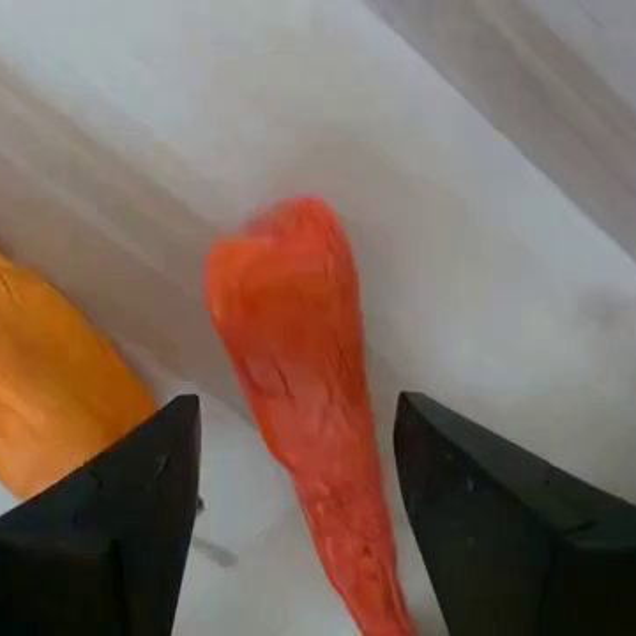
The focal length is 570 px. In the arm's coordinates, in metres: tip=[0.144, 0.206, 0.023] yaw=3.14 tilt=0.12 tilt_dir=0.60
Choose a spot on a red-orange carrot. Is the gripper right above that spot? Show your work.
Red-orange carrot: at (295, 382)
Spot straight below the gripper: (303, 381)
Offset right in the picture ≈ -0.001 m
Offset up in the picture ≈ 0.000 m
Picture right, in the arm's axes = (cos(yaw), sin(yaw)) = (cos(3.14), sin(3.14)) = (-1.000, 0.002)
Picture up, in the arm's axes = (-sin(yaw), cos(yaw)) = (-0.002, -1.000)
Move = offset right × picture right + offset up × picture up = -0.001 × (-1.000, 0.002) + 0.000 × (-0.002, -1.000) = (0.001, 0.000) m
New position = tip + move = (0.144, 0.206) + (0.001, 0.000) = (0.145, 0.206) m
Distance to move = √(0.001² + 0.000²) = 0.001 m
Lined up (within 0.02 m)? 0.001 < 0.02, so yes
